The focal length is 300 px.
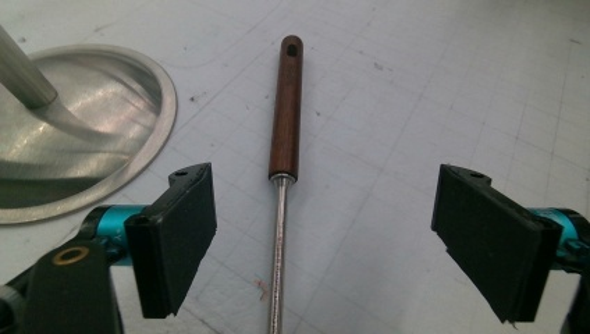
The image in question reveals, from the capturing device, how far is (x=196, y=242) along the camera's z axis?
0.268 feet

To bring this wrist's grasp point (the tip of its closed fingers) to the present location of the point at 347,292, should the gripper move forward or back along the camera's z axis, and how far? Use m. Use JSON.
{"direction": "forward", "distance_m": 0.031}

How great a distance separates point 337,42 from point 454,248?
0.215 metres

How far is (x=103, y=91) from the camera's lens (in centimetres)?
20.2

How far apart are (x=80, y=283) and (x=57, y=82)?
199 millimetres

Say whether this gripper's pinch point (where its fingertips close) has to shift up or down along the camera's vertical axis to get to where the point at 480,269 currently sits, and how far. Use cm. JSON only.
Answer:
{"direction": "down", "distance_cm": 2.0}

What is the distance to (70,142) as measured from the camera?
0.182 meters

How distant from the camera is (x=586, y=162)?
19.9cm

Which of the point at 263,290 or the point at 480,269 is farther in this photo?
the point at 263,290

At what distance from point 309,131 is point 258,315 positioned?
114 millimetres

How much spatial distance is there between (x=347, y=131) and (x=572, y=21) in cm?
28.9

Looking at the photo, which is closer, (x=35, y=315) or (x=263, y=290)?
(x=35, y=315)

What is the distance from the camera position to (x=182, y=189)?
7.8cm

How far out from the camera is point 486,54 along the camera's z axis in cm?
26.1

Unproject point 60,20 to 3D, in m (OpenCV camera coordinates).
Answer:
(-0.198, -0.124, 0.253)

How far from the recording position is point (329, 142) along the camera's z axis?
195 mm

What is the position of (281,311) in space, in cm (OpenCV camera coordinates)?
(-0.5, 6.6, 13.6)

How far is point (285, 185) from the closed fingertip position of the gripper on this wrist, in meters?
0.057

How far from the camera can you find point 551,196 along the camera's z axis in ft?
0.598

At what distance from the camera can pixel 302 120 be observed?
0.205 meters

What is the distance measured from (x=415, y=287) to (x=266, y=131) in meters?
0.124

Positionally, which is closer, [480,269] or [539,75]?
[480,269]

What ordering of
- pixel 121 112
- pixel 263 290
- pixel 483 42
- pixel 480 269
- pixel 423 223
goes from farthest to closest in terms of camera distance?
pixel 483 42 → pixel 121 112 → pixel 423 223 → pixel 263 290 → pixel 480 269

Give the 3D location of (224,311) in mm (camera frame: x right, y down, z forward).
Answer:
(-31, 66, 136)

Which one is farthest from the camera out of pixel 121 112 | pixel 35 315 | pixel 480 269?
pixel 121 112

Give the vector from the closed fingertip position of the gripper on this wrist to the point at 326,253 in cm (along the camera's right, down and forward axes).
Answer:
(0.6, 3.8, 4.1)

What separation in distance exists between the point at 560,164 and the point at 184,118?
0.250 m
